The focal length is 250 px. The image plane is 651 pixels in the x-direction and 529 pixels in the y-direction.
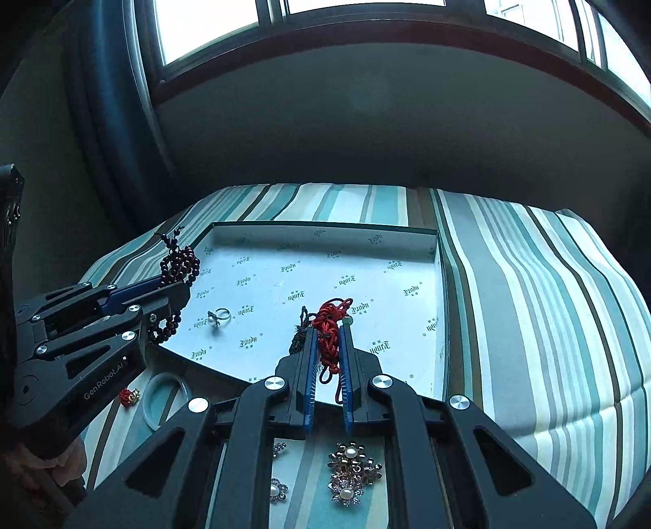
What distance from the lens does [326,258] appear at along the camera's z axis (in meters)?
0.316

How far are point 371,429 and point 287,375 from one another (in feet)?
0.122

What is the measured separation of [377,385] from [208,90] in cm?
89.4

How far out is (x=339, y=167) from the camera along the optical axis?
2.342ft

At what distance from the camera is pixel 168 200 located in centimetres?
78.0

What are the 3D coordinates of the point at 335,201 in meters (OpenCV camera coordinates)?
(0.010, -0.124, 0.423)

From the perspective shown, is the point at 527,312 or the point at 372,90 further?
the point at 372,90

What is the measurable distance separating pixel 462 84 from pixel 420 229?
1.715 feet

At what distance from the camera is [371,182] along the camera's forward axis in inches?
28.61

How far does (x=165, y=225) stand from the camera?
0.529m

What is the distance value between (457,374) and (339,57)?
2.337ft

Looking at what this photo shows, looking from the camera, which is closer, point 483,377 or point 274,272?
point 483,377

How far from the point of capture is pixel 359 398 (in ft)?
0.247

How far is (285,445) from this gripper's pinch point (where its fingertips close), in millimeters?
111

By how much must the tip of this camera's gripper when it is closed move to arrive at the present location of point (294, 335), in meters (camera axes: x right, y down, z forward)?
(-0.035, 0.025, 0.108)

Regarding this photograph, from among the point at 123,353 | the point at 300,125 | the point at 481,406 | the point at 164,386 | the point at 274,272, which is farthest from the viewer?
the point at 300,125

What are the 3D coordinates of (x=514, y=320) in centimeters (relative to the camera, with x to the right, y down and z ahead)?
(20.0, 5.1, 21.2)

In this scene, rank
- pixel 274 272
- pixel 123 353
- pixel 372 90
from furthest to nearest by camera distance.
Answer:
pixel 372 90, pixel 274 272, pixel 123 353

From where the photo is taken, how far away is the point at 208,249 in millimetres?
360

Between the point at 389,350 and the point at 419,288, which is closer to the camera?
the point at 389,350

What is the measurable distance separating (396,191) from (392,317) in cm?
29.8

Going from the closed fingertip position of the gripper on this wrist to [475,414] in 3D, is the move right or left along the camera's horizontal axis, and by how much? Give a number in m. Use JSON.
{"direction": "right", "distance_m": 0.044}

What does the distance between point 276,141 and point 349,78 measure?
0.979 ft

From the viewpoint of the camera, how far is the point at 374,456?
15.0cm

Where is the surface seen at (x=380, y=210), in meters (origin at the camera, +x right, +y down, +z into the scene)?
(0.085, -0.103, 0.399)

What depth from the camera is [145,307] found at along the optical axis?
11.4 cm

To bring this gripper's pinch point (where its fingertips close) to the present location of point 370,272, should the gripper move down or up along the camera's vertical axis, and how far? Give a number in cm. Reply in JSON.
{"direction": "up", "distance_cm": 3.6}
